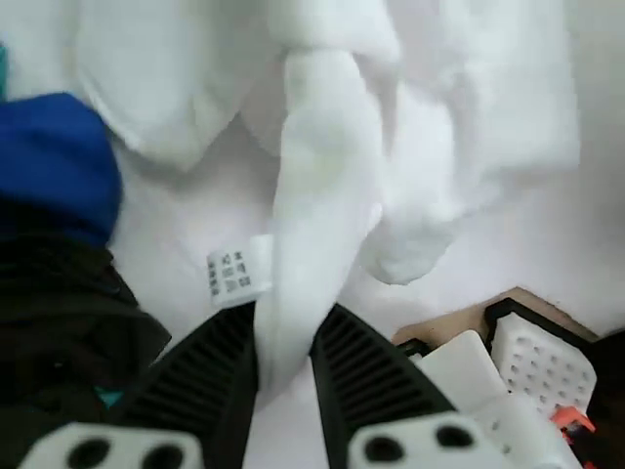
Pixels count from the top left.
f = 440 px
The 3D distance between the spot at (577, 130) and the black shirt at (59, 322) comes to 248 millimetres.
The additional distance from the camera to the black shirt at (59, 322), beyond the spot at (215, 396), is 115 millimetres.
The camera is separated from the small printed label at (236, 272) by 117 millimetres.
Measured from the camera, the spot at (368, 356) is 102 millimetres away.
